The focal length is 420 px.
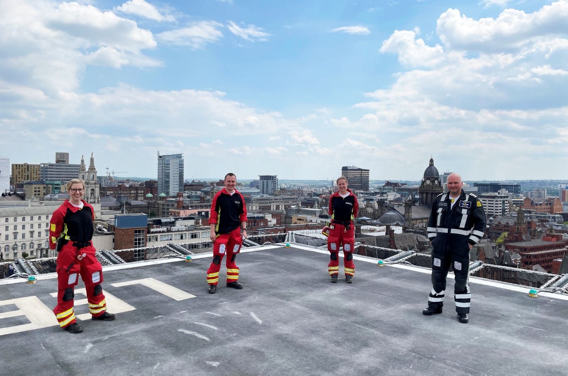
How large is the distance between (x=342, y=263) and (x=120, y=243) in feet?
123

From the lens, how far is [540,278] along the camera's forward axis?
34.4 feet

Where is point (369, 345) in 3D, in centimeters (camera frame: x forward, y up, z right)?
(624, -235, 128)

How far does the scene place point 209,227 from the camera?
74375 mm

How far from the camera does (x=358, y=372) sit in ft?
17.6

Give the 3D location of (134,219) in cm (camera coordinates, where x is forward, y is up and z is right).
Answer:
(4394, -330, -1581)

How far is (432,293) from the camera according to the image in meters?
7.88

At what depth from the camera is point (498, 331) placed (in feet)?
22.8

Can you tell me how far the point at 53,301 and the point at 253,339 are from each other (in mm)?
4374

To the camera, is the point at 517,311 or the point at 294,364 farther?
the point at 517,311

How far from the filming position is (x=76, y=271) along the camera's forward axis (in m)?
7.06

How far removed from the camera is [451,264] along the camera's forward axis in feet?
27.5

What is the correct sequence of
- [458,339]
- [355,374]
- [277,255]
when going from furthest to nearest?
1. [277,255]
2. [458,339]
3. [355,374]

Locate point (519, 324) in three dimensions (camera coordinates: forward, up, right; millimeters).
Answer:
(7250, -2377, 4097)

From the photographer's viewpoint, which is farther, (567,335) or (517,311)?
(517,311)

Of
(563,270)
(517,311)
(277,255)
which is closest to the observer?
(517,311)

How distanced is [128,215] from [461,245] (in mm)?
41268

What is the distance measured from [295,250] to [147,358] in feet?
29.6

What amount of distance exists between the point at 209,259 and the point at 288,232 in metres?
4.54

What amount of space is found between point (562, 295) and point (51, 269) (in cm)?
1269

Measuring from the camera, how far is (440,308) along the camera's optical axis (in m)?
7.88

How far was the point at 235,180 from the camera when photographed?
988 centimetres

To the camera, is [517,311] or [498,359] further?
[517,311]
